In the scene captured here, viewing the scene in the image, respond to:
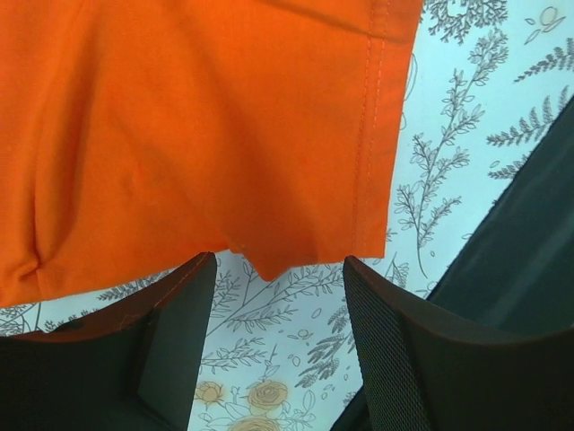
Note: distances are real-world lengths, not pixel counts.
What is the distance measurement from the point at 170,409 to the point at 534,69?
0.204 meters

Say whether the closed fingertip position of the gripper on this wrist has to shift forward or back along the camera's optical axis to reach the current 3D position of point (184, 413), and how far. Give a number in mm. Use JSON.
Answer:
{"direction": "back", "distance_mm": 43}

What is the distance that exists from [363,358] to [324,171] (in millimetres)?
87

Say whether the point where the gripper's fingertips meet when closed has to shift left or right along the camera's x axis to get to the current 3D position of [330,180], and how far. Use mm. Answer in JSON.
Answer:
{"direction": "right", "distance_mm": 26}

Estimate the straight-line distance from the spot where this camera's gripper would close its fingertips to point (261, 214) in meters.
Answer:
0.031

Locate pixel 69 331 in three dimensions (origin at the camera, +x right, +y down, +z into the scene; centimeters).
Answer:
(-4.1, 2.2, 6.7)

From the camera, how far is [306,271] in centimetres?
19.4

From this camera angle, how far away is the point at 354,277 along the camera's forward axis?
122 millimetres

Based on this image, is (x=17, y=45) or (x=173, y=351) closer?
(x=173, y=351)

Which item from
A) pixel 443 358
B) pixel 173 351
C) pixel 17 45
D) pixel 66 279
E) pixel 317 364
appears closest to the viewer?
pixel 443 358

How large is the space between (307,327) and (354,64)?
0.147 meters

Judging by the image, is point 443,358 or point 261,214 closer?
point 443,358

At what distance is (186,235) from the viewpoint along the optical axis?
170 mm

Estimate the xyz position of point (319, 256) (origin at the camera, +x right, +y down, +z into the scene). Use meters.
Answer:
(0.021, 0.020, 0.189)

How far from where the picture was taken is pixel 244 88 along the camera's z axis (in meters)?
0.146

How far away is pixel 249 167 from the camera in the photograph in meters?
0.160

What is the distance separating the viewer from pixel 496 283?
22.1 cm

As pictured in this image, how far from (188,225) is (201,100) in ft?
0.192

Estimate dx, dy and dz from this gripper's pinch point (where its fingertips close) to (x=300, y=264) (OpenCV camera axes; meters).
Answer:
(0.013, 0.007, 0.040)

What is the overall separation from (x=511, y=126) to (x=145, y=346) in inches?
7.51

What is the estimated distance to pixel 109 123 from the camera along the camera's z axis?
142 millimetres

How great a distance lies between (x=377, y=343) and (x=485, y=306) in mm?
174

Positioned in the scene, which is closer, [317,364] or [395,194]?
[395,194]

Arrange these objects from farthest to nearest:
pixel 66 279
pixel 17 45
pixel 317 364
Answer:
pixel 317 364 > pixel 66 279 > pixel 17 45

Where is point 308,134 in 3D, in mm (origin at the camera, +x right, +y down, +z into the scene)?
(13, -38, 157)

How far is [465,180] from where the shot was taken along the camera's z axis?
0.605 ft

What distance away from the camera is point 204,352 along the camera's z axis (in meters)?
0.209
